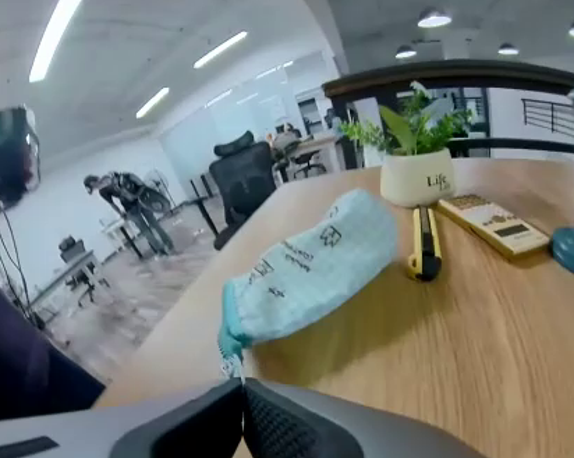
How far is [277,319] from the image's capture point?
152 millimetres

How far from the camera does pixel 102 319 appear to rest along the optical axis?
1.956 meters

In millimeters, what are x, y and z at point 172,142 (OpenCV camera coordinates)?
(-2927, -2432, 5069)

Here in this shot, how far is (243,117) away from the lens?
4.575 meters

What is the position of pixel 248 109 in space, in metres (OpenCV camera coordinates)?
(-0.758, -2.682, 4.493)

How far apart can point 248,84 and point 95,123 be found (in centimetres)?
363.5

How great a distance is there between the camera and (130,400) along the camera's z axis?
130mm

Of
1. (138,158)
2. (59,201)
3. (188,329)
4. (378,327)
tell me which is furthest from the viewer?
(138,158)

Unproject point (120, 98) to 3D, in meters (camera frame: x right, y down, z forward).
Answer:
(-3.419, -3.123, 3.566)

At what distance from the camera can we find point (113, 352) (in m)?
1.394

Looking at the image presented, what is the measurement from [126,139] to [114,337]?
16.785 ft

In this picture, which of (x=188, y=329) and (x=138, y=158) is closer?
(x=188, y=329)

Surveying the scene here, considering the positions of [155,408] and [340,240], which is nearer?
[155,408]

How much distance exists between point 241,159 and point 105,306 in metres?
2.877

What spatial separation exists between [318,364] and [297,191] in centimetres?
50.1

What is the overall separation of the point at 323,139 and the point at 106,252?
16.627 ft

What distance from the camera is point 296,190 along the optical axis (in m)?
0.622

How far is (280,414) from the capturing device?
0.059 m

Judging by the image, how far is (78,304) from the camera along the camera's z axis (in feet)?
8.205

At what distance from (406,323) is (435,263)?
0.251 ft

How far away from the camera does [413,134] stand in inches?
12.30

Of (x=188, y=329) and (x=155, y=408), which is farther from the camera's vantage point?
(x=188, y=329)

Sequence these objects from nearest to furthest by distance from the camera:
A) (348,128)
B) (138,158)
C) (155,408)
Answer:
(155,408)
(348,128)
(138,158)
